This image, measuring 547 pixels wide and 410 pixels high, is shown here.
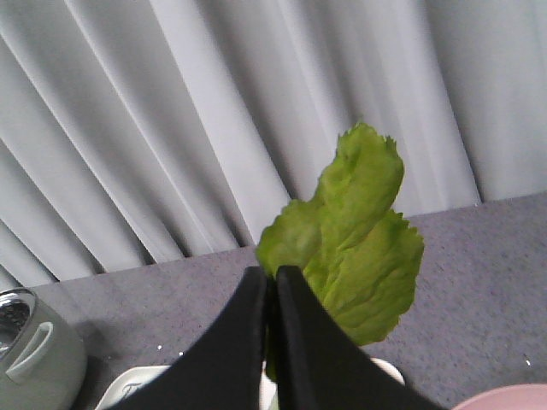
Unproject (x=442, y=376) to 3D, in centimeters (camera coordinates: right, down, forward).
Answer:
(16.0, 17.5, 40.4)

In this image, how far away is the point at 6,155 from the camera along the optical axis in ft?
2.539

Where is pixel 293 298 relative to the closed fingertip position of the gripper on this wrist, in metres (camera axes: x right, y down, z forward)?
(0.004, -0.006, -0.025)

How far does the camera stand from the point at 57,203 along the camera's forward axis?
771 millimetres

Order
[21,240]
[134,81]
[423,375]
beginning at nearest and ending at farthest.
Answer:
[423,375], [134,81], [21,240]

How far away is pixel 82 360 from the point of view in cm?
58.9

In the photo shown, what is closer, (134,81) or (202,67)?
(202,67)

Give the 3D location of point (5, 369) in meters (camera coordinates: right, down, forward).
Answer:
(-0.304, 0.201, 0.480)

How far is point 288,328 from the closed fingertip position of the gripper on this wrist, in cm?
3.6

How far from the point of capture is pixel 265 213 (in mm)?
686

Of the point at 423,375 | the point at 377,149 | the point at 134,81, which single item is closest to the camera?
the point at 377,149

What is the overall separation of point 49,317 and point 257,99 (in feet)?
1.317

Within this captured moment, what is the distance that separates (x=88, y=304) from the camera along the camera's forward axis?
2.604ft

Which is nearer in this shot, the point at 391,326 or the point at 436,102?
the point at 391,326

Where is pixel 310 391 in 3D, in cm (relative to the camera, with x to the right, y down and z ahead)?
(0.5, 2.9, 6.2)

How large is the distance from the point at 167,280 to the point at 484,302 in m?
0.511

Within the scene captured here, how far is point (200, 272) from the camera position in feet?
2.403

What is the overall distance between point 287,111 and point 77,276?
2.001 feet

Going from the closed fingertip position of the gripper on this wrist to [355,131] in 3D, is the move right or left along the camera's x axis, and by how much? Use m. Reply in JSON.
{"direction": "right", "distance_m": 0.023}

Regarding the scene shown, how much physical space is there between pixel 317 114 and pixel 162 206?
1.135 ft

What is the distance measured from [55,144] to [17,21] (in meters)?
0.204

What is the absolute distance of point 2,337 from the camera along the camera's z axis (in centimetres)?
64.4

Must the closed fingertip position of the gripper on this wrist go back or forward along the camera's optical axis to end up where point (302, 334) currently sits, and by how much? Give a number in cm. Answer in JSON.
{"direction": "back", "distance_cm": 3.9}

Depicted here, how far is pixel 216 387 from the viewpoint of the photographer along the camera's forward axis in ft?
0.205

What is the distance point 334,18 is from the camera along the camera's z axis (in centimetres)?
50.7

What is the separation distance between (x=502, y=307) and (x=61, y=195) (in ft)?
2.313
